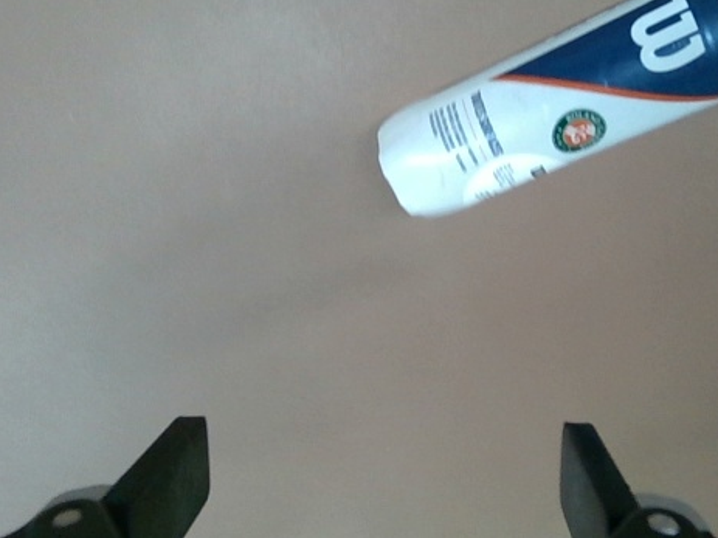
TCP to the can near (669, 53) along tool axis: 6 inches
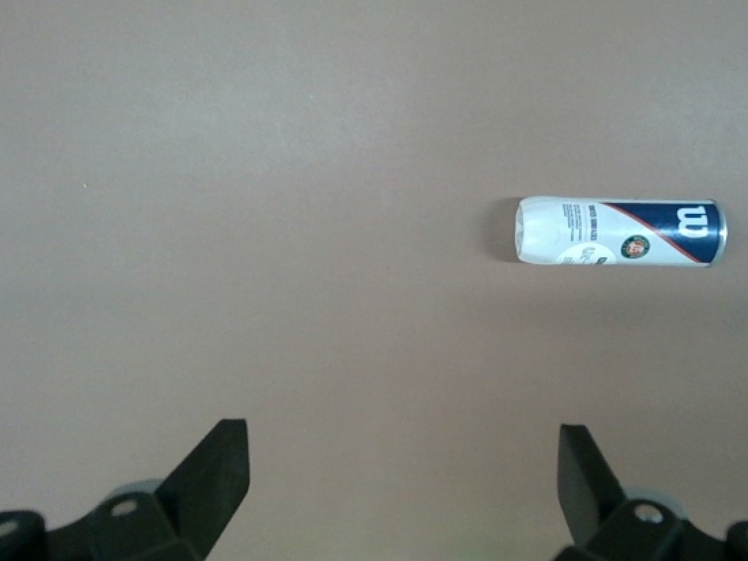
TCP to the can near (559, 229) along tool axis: 15 inches
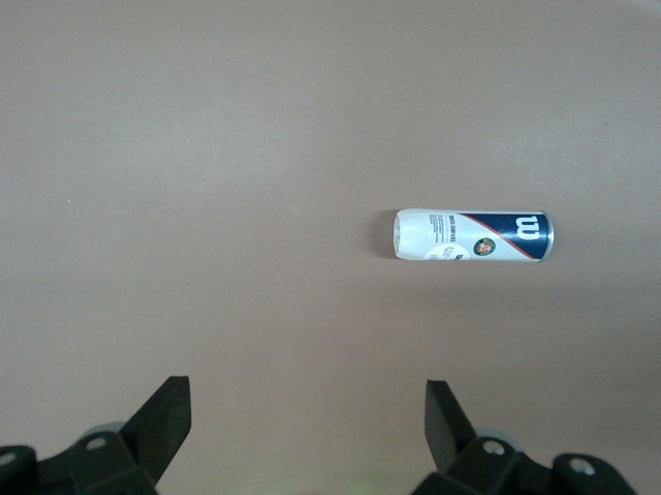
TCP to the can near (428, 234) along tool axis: 15 inches
